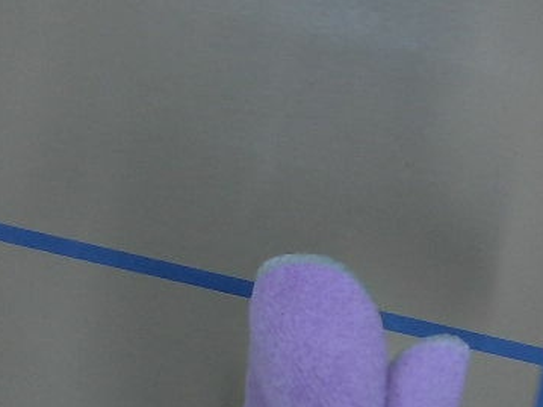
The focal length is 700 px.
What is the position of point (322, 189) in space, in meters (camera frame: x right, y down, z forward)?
(0.031, -0.008, 0.417)

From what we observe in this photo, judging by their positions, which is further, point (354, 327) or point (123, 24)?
point (123, 24)

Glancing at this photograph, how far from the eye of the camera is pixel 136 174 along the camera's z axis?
0.42 m

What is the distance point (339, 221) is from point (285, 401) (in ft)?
0.73

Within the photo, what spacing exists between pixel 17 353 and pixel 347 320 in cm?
27.6

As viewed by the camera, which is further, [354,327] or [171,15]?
[171,15]

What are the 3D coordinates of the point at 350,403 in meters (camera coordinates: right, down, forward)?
(0.022, 0.055, 0.195)

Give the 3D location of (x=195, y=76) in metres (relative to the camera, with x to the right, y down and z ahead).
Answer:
(-0.045, -0.077, 0.422)

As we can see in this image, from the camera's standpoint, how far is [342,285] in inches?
8.54

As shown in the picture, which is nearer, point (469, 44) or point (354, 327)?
point (354, 327)

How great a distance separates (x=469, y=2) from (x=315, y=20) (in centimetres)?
9.5

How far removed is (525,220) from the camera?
413 mm

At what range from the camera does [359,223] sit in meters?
0.42

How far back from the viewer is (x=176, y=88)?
0.42 meters

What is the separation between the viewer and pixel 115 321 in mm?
418

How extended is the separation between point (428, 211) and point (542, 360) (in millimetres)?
111

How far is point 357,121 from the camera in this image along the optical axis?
0.42 m

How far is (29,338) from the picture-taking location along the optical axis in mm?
420

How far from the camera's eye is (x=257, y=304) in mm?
218

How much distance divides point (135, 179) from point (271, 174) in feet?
0.27

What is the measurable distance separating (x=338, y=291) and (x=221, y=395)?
0.734ft
